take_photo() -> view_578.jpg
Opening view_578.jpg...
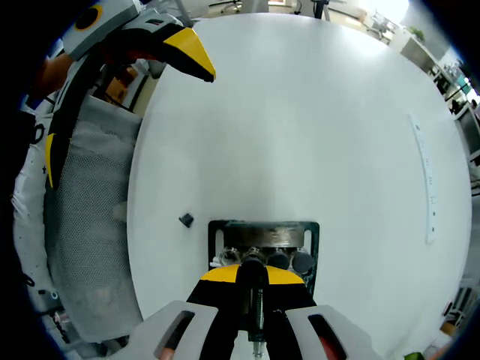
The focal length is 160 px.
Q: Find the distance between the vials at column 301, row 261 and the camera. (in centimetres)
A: 12.3
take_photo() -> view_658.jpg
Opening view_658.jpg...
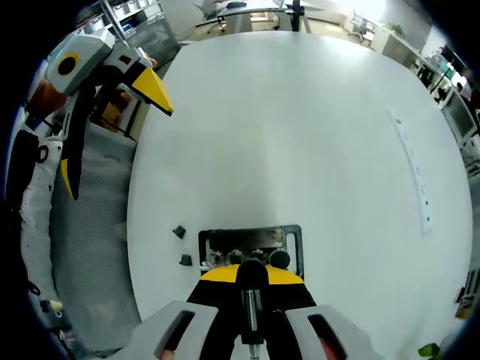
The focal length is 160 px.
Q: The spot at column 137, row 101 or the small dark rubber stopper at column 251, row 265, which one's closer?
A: small dark rubber stopper at column 251, row 265
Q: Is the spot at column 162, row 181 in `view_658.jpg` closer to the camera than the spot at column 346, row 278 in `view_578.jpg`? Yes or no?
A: No
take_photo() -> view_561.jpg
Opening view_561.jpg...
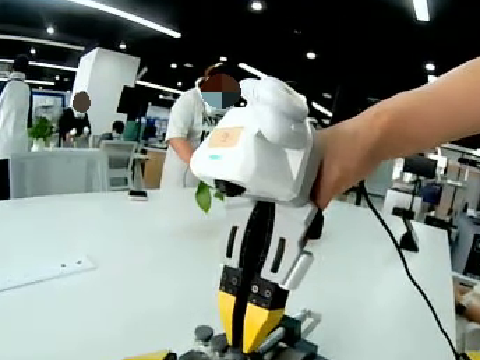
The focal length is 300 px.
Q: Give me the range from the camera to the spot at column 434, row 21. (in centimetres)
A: 226.9
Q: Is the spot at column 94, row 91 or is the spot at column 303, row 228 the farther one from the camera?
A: spot at column 94, row 91
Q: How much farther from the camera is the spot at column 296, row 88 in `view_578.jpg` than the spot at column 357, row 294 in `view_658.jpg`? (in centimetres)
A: 5.1
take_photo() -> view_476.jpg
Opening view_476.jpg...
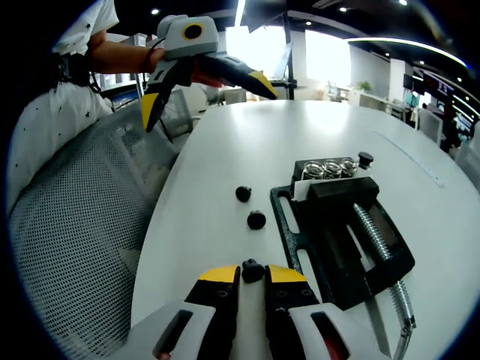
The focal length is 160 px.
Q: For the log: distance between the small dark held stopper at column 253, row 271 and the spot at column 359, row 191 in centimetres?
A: 11.9
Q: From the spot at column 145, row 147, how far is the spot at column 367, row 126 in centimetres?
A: 65.7
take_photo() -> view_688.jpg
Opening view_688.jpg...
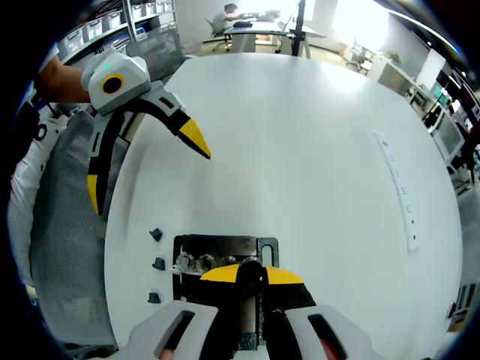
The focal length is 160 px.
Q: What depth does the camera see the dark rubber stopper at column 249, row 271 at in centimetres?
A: 11.8
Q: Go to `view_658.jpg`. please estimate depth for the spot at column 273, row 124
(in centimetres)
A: 24.5
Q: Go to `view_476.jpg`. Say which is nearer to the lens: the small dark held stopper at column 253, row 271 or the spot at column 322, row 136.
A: small dark held stopper at column 253, row 271
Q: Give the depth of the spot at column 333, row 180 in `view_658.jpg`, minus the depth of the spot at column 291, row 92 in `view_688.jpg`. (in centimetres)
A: -11.7
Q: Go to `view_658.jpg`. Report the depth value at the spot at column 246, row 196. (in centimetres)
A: 22.0
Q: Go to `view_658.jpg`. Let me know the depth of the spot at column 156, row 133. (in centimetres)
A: 27.0
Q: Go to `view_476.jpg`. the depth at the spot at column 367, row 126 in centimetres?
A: 40.9
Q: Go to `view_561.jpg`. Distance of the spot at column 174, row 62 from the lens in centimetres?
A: 554.2
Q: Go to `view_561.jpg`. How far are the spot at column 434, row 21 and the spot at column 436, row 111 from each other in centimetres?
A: 315.9
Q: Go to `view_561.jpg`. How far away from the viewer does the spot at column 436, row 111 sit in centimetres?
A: 20.9
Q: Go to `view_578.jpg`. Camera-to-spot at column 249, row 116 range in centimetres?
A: 21.4
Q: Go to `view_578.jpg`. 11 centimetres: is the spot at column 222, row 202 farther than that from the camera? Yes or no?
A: Yes
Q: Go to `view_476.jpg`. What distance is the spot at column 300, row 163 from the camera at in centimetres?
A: 16.4
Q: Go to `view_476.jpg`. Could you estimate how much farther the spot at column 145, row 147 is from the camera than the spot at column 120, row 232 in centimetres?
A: 10.2
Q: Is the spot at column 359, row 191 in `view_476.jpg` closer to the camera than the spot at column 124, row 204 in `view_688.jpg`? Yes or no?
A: Yes
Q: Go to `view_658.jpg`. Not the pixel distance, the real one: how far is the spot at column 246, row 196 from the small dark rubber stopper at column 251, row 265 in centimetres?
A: 11.6
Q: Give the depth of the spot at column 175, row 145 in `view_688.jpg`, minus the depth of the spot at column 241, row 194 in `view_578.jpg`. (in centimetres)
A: 6.1
